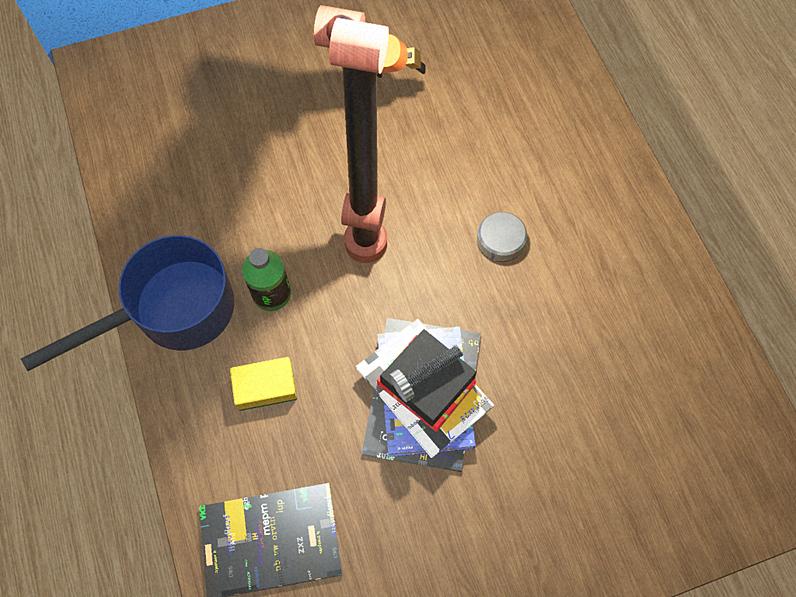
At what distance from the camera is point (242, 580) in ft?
4.03

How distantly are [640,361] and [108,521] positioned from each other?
57.51 inches

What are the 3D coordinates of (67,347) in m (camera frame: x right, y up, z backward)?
(-0.506, -0.074, -1.264)

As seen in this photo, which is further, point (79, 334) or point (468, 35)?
point (468, 35)

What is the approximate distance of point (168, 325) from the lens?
1.39 metres

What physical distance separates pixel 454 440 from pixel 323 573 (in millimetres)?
280

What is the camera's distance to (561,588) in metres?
1.24

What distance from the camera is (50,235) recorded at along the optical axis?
245.1 centimetres

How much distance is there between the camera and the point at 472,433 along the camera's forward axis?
4.251ft

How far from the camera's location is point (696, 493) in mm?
1290

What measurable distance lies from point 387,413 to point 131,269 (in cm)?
48.1

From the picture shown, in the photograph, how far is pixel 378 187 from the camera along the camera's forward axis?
1.50 m

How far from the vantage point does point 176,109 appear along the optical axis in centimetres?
156.2

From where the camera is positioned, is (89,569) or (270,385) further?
(89,569)

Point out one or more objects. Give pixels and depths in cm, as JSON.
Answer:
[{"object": "pot", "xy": [162, 298], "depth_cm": 140.9}, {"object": "box", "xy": [434, 386], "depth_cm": 124.4}]

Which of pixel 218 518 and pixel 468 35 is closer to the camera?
pixel 218 518

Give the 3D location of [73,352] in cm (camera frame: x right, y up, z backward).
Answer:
(-90.9, -15.1, -231.2)

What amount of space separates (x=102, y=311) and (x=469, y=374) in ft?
4.80
